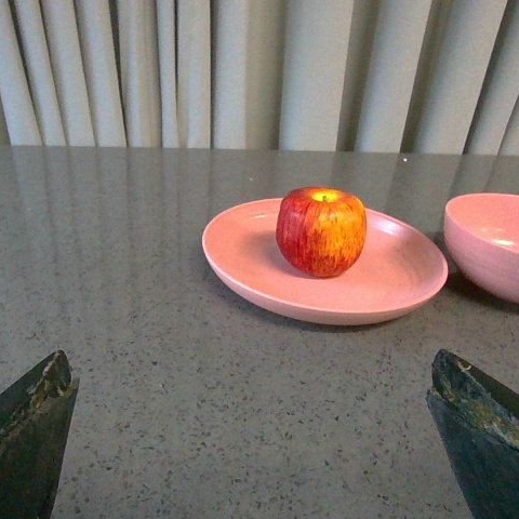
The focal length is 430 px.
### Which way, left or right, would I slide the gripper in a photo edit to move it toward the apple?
right

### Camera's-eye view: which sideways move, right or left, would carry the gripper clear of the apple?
left

